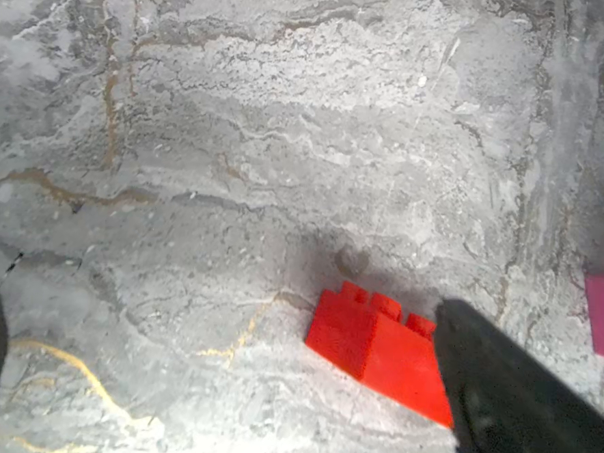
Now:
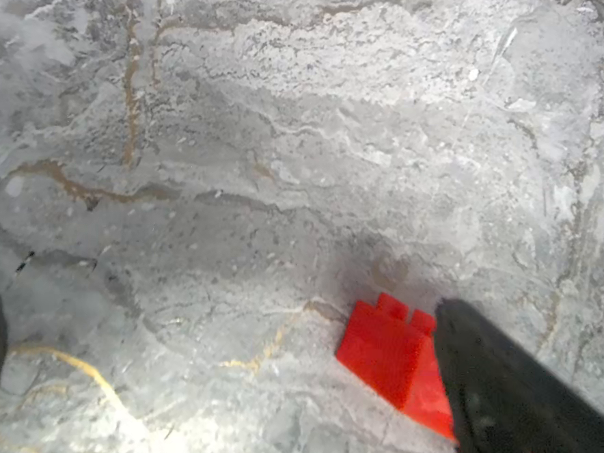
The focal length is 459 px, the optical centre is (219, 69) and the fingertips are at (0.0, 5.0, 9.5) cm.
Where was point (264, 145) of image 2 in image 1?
[234, 150]
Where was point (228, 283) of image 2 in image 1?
[204, 277]
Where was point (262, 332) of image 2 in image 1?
[236, 322]
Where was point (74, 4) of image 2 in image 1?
[58, 25]
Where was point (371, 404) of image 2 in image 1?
[339, 386]
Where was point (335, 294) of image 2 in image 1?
[302, 285]
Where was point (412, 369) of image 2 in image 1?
[371, 349]
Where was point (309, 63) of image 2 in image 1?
[273, 74]
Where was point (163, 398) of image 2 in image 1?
[146, 387]
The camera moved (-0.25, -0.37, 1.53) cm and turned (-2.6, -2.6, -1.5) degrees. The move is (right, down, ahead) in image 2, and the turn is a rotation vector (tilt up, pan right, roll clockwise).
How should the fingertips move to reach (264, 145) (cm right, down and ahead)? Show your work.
In image 1: (234, 150)
Lens distortion: small, but non-square pixels can throw off triangulation
Depth by eye ≈ 15.1 cm
Right of the camera ≈ 1.5 cm
Down from the camera ≈ 2.3 cm
Offset = (right, down, depth) − fingertips = (1.5, 2.3, 15.1) − (0.0, 5.0, 9.5) = (1.5, -2.7, 5.6) cm
Is that point where the fingertips would close? no
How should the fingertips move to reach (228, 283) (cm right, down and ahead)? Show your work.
In image 1: (204, 277)
Lens distortion: small
Corrected for the turn = (204, 277) rotated by (2.6, 2.6, 1.5) degrees = (220, 252)
Disparity in y = 252 − 283 = -31 px
Pixels from centre = 252 − 69 = 183 px
Depth = (focal length × move down − pixels from centre × move ahead) / disparity = (459 × (-0.37) − 183 × 1.53) / (-31) = (-169.83 − 279.99) / (-31) = -449.82 / (-31) = 14.5 cm
Right of the camera ≈ 0.3 cm
Down from the camera ≈ 6.3 cm
Offset = (right, down, depth) − fingertips = (0.3, 6.3, 14.5) − (0.0, 5.0, 9.5) = (0.3, 1.3, 5.0) cm
Is that point where the fingertips would close? no
